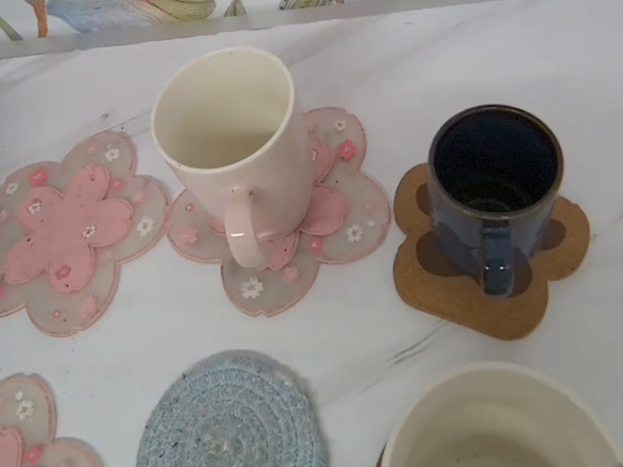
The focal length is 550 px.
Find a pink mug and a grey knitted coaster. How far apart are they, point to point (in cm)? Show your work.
Pink mug: pixel (221, 127), depth ≈ 34.1 cm
Grey knitted coaster: pixel (232, 456), depth ≈ 30.3 cm
Difference across the image ≈ 17.3 cm
Depth difference = 34.1 - 30.3 = 3.8 cm
Straight-line distance = sqrt(difference across the image^2 + depth difference^2) = sqrt(17.3^2 + 3.8^2) = 17.7 cm
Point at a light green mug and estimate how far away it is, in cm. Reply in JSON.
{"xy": [500, 456], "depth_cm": 26.6}
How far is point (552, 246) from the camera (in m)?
0.327
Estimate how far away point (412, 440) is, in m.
0.210
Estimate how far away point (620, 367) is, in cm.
29.4
